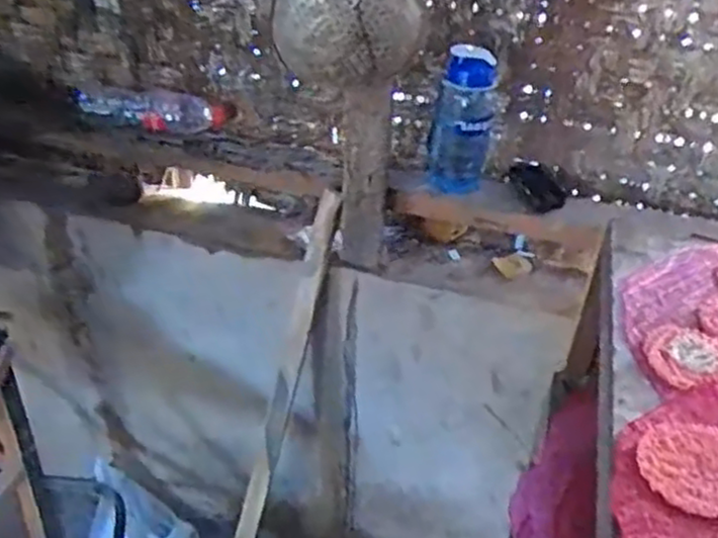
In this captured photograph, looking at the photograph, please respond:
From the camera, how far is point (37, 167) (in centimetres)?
135.6

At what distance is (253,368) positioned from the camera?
1274 mm

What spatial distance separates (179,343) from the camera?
1.305 meters

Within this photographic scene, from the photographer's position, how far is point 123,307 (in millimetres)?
1301

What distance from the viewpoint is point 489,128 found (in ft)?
3.633

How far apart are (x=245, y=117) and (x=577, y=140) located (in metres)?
0.518

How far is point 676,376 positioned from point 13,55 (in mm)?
1091

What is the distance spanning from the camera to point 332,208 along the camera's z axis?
1106 millimetres

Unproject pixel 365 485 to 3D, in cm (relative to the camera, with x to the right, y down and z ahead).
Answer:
(1.2, 40.4, 139.2)

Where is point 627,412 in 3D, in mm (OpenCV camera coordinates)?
(219, 117, 610)

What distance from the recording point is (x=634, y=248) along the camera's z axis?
80.0cm

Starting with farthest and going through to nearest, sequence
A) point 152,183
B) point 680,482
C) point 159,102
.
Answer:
point 152,183 → point 159,102 → point 680,482

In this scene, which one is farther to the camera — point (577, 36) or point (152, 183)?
point (152, 183)

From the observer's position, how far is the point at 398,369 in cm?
121.4

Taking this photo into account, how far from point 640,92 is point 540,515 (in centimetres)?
61.7

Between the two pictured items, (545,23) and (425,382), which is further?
(425,382)

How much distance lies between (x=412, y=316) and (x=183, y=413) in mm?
506

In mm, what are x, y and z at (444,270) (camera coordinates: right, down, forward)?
(131, 2, 1145)

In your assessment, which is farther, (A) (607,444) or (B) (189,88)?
(B) (189,88)

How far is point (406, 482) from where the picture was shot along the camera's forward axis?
135.8cm

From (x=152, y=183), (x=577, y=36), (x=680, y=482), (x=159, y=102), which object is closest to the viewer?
(x=680, y=482)

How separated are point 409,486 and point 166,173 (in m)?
0.709

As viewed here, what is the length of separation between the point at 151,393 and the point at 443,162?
688 mm
